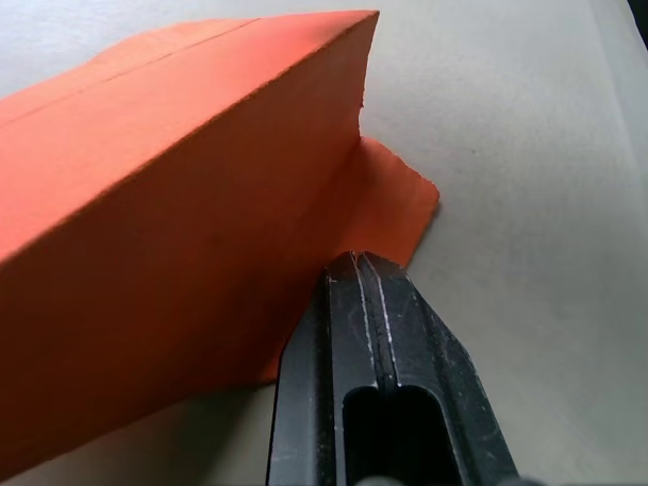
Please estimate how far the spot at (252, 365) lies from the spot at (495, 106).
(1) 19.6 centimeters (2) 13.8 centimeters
2
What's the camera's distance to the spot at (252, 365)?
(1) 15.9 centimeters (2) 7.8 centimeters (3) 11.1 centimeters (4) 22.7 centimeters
2
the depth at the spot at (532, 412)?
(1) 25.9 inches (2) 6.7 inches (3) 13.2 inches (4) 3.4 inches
4
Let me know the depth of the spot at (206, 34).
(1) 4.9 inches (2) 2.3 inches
1
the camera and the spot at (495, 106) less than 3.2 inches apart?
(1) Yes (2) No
2
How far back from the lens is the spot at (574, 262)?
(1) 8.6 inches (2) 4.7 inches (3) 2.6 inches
2
